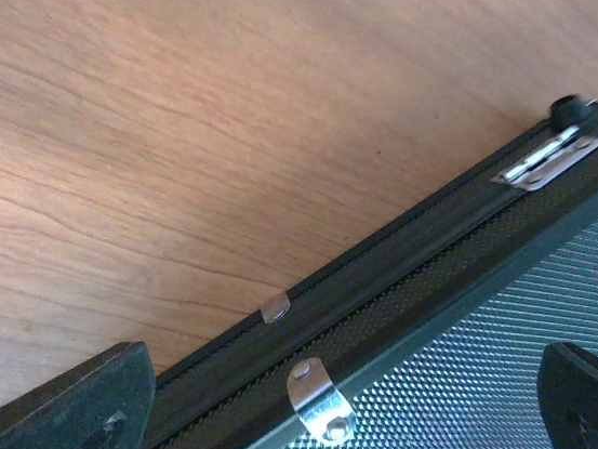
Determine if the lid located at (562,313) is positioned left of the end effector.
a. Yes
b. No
b
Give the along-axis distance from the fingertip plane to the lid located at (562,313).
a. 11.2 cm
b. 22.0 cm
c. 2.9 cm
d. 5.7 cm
c
